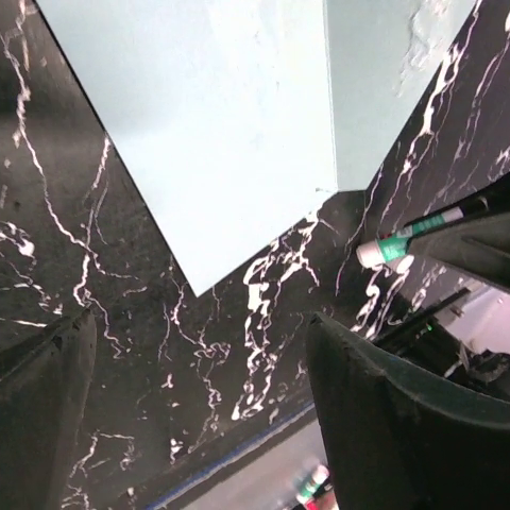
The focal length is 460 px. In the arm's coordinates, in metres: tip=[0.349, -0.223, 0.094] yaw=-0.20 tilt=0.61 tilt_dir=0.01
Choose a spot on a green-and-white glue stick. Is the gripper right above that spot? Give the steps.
Green-and-white glue stick: pixel (377, 252)
Where the gripper would land: (101, 201)
Offset right in the image ≈ 0.197 m
Offset up in the image ≈ -0.117 m
Image right, in the arm's axes = (cos(yaw), sin(yaw)) = (cos(-0.20), sin(-0.20)) = (0.980, -0.199)
Image up, in the arm's axes = (-sin(yaw), cos(yaw)) = (0.199, 0.980)
Move = offset right × image right + offset up × image up = 0.197 × (0.980, -0.199) + (-0.117) × (0.199, 0.980) = (0.170, -0.154) m
New position = tip + move = (0.349, -0.223) + (0.170, -0.154) = (0.519, -0.377) m
Distance to move = √(0.170² + (-0.154)²) = 0.229 m
Lined up (within 0.02 m)? 0.229 ≥ 0.02, so no
